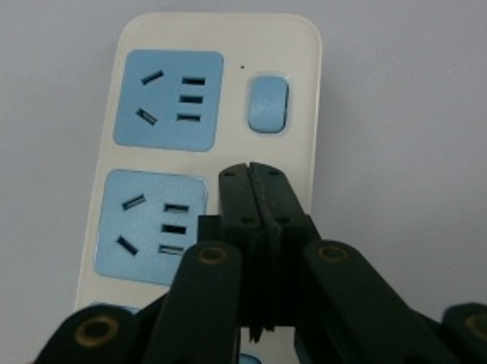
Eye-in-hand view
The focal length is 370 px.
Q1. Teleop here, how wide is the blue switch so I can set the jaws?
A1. It's about 11 millimeters across.

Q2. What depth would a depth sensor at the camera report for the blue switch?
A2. The depth is 114 millimeters.

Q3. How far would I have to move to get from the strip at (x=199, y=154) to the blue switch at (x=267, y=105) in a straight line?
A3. 26 millimeters or so.

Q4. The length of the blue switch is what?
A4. Roughly 18 millimeters at its longest.

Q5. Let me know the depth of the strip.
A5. 116 millimeters, roughly.

